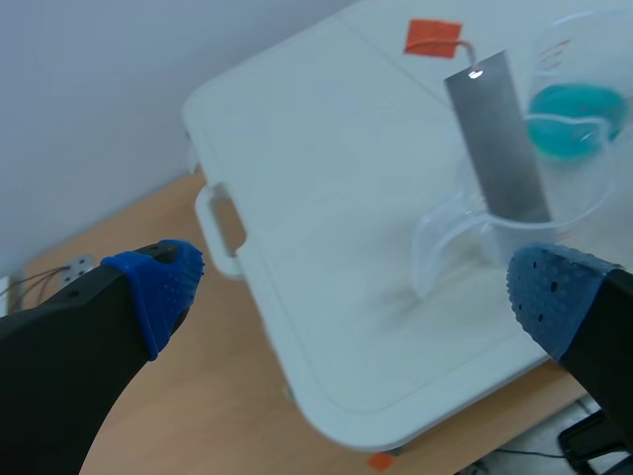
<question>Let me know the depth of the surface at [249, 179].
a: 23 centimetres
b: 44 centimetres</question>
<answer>b</answer>
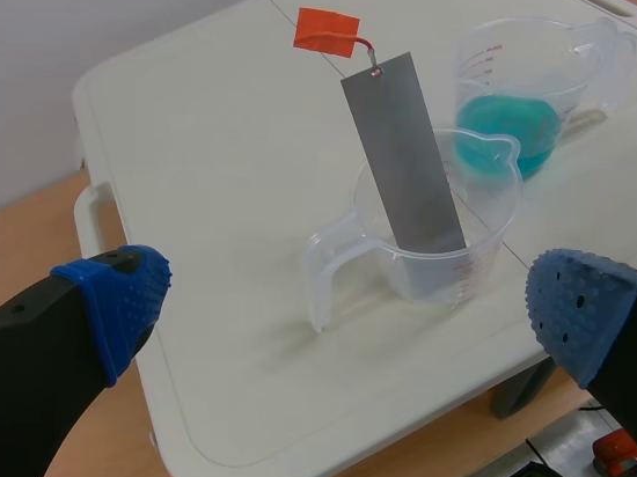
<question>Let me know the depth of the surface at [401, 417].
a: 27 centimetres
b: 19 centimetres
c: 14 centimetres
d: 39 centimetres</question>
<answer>a</answer>
